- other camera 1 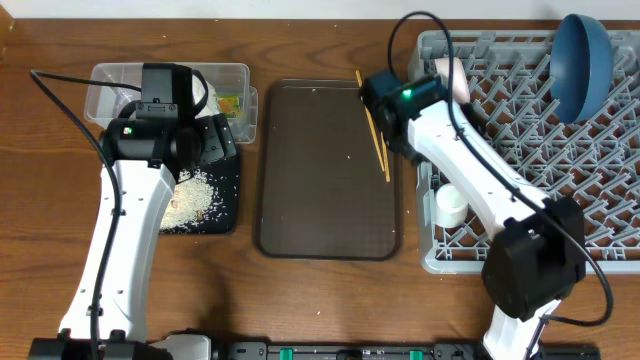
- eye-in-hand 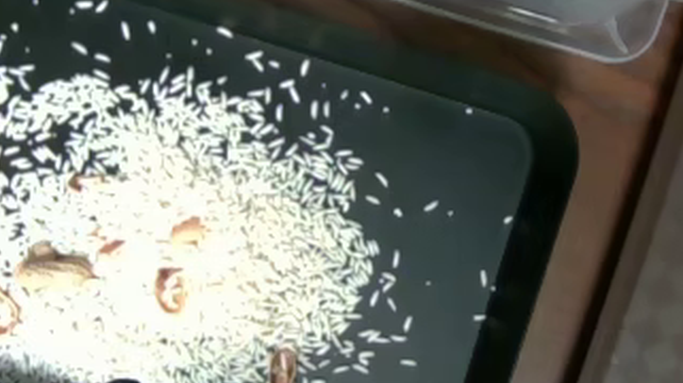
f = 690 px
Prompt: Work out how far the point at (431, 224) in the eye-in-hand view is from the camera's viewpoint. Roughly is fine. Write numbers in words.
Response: Two hundred eighty-three millimetres.

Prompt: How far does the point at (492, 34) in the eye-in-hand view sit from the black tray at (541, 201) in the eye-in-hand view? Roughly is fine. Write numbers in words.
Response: Seventy-one millimetres.

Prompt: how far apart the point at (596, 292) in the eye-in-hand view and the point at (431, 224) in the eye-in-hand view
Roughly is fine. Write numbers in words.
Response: Seventy-five millimetres.

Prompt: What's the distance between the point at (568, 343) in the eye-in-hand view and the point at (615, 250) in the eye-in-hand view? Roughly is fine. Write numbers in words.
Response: Forty-four millimetres.

